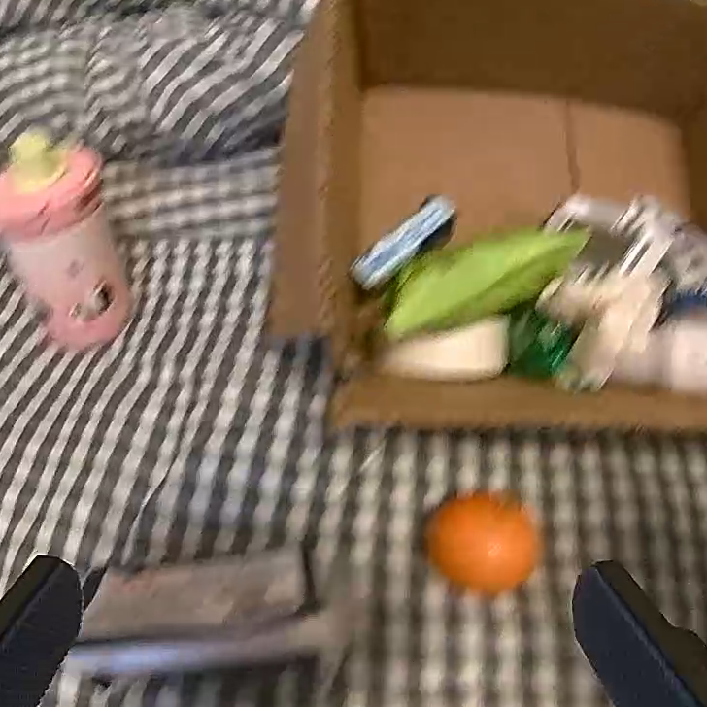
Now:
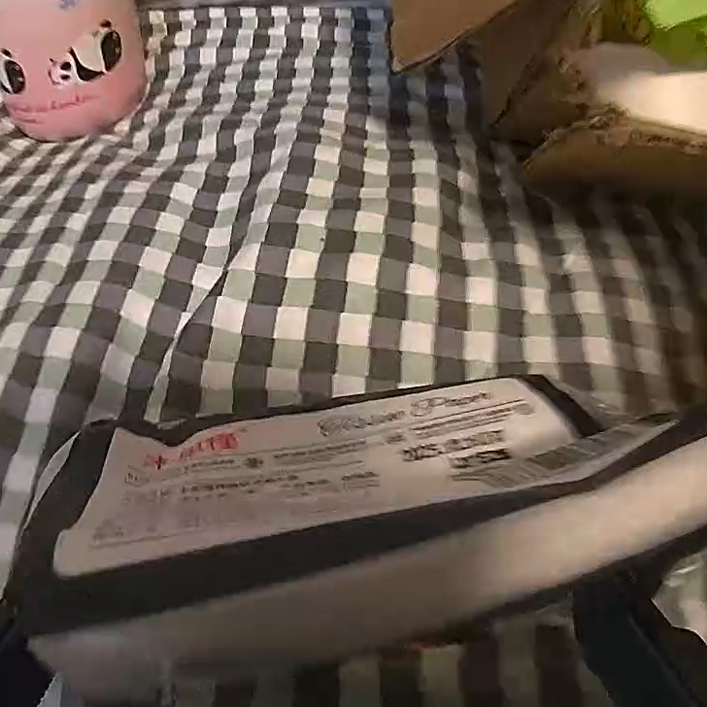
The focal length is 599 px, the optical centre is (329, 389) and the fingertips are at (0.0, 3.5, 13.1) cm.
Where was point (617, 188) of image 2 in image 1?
[397, 424]
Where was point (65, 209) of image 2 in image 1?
[81, 420]
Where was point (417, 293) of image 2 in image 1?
[266, 488]
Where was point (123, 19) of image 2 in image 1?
[113, 273]
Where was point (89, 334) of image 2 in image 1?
[96, 508]
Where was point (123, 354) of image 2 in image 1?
[114, 519]
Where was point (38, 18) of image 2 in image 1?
[57, 284]
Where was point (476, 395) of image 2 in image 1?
[271, 560]
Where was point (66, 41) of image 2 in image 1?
[76, 297]
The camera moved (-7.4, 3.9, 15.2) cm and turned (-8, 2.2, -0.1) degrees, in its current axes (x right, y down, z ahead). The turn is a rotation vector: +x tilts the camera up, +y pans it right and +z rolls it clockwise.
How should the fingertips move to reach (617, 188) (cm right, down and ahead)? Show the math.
Same point in image 1: (397, 424)
Lens distortion: too large to triangulate
Depth by eye ≈ 20.0 cm
Right of the camera ≈ 11.0 cm
Down from the camera ≈ -7.6 cm
From the fingertips = (right, down, depth) - fingertips = (11.0, -7.6, 20.0) - (0.0, 3.5, 13.1) = (11.0, -11.1, 6.9) cm
Would the fingertips close on that exact spot? no
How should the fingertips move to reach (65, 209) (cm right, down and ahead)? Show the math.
Same point in image 1: (81, 420)
Lens distortion: too large to triangulate
Depth by eye ≈ 20.7 cm
Right of the camera ≈ -10.1 cm
Down from the camera ≈ -6.9 cm
From the fingertips = (right, down, depth) - fingertips = (-10.1, -6.9, 20.7) - (0.0, 3.5, 13.1) = (-10.1, -10.4, 7.6) cm
Would the fingertips close on that exact spot? no
